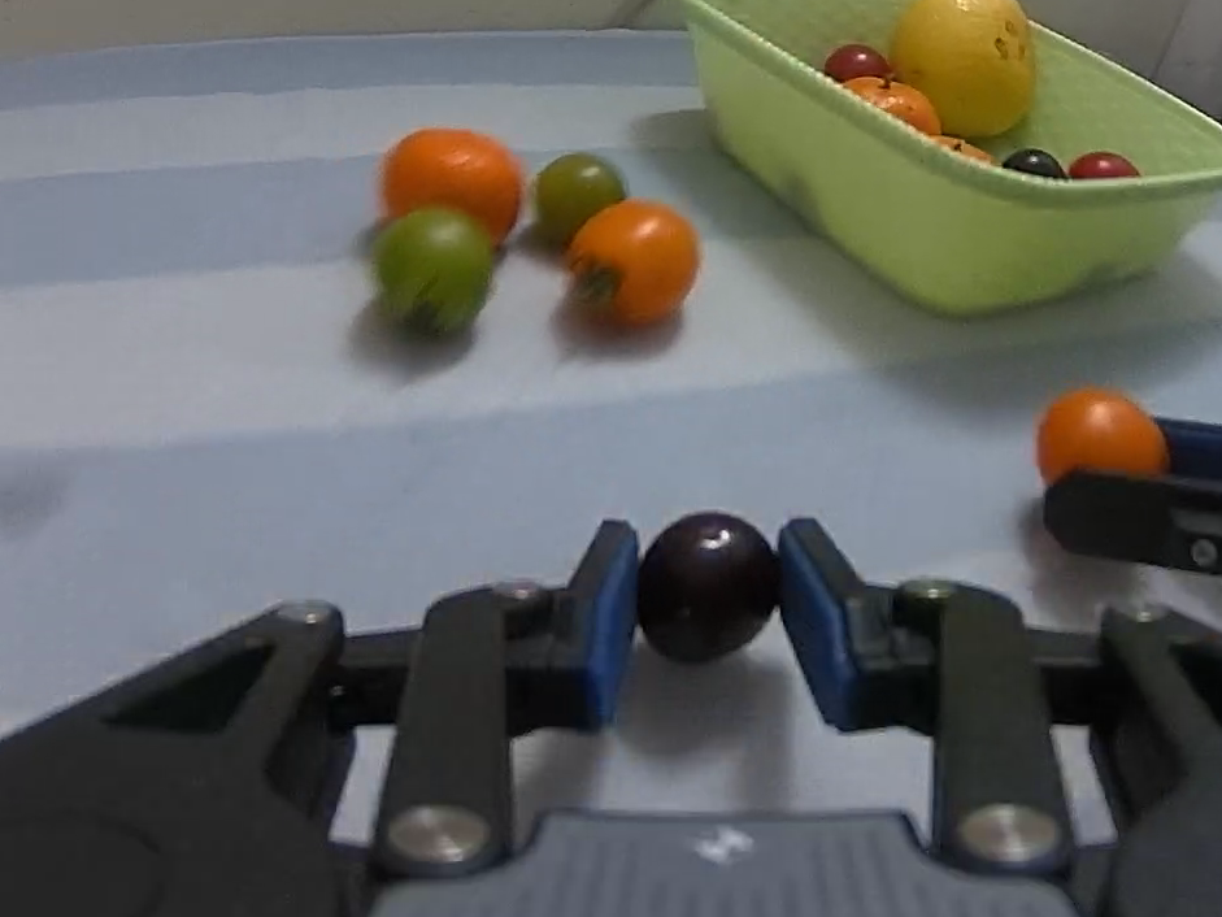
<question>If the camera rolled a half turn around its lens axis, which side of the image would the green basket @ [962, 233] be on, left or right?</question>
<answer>left</answer>
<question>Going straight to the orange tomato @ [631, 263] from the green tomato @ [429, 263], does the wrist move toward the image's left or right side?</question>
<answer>right</answer>
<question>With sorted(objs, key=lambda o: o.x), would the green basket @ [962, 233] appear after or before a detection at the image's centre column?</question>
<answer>after</answer>
